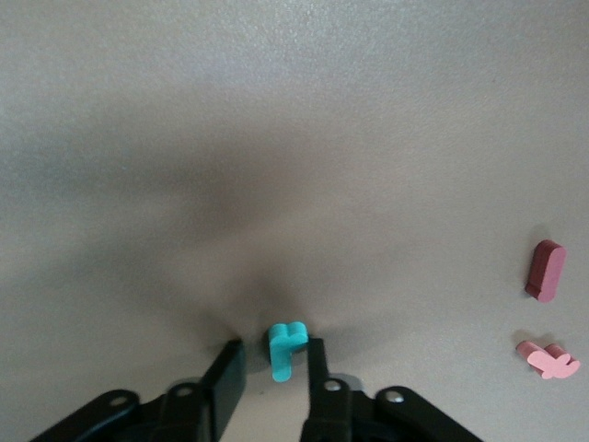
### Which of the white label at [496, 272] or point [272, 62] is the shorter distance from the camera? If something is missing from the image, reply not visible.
not visible

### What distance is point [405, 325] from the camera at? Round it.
~6 inches

